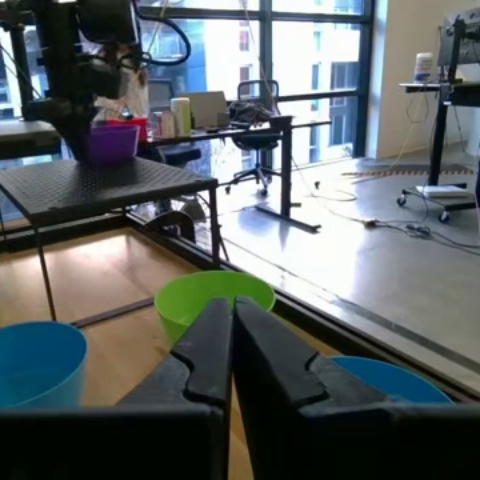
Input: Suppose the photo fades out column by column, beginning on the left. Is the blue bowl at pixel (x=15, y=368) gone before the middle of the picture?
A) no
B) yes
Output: B
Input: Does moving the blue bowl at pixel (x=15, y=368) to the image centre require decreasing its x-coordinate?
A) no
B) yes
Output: A
